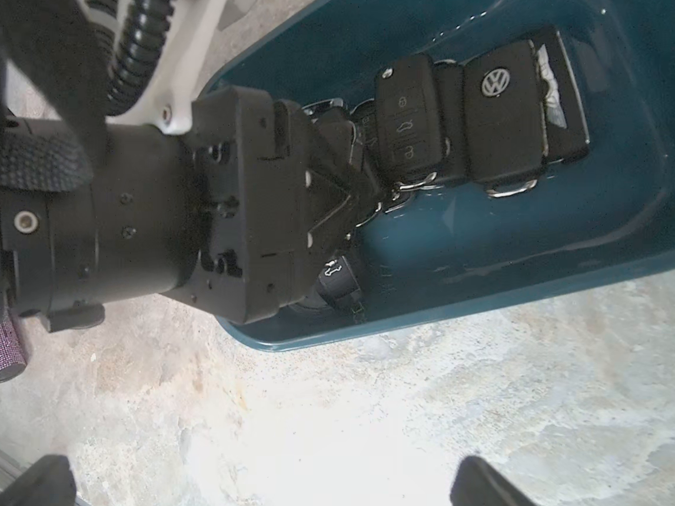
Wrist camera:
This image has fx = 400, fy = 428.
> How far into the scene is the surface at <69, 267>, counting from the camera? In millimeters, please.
97
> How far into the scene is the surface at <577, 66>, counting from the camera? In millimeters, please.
227
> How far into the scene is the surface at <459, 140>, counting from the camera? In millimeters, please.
226
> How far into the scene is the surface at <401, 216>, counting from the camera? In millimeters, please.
257
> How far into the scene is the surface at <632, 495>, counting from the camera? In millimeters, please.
214
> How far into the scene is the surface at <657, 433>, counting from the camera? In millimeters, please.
213
